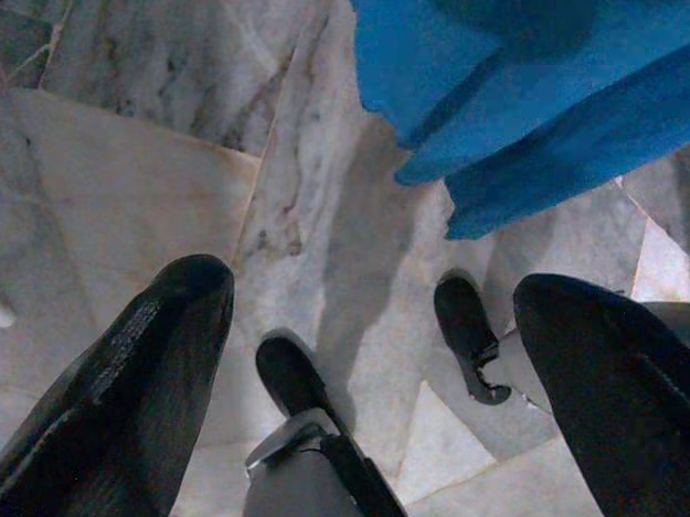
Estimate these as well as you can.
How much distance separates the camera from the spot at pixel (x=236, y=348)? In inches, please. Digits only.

24.2

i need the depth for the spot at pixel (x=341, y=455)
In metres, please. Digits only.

0.288

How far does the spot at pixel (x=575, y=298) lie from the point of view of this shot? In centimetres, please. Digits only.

8.0

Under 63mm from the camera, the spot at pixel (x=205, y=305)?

Nope

